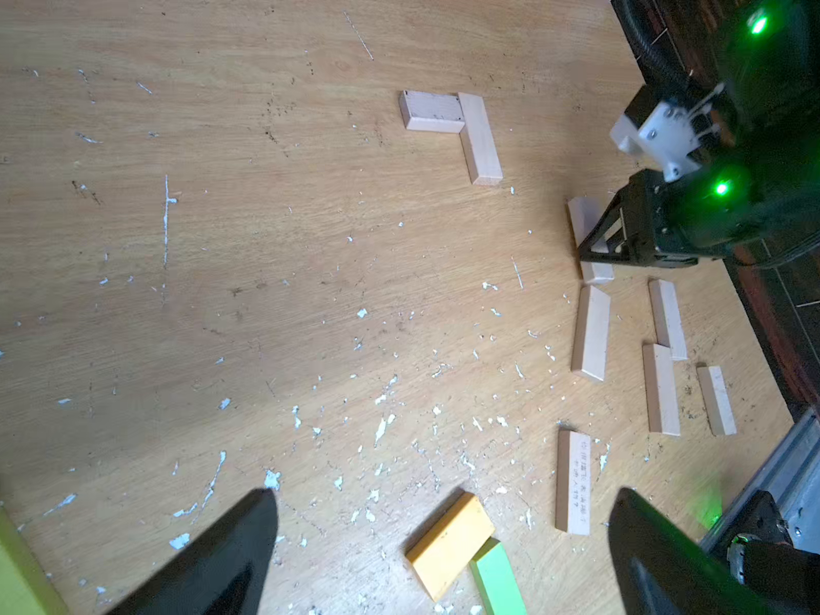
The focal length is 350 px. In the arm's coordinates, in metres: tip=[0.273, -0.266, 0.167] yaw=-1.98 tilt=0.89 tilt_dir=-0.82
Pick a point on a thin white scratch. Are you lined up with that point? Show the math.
Thin white scratch: at (165, 221)
Going straight down, the gripper lands at: (330, 466)
Offset right in the image ≈ -0.116 m
Offset up in the image ≈ 0.140 m
Image right, in the arm's axes = (cos(yaw), sin(yaw)) = (cos(-1.98), sin(-1.98)) = (-0.398, -0.917)
Image up, in the arm's axes = (-sin(yaw), cos(yaw)) = (0.917, -0.398)
Move = offset right × image right + offset up × image up = -0.116 × (-0.398, -0.917) + 0.140 × (0.917, -0.398) = (0.175, 0.051) m
New position = tip + move = (0.273, -0.266) + (0.175, 0.051) = (0.448, -0.215) m
Distance to move = √(0.175² + 0.051²) = 0.182 m
Lined up (within 0.02 m)? 0.182 ≥ 0.02, so no
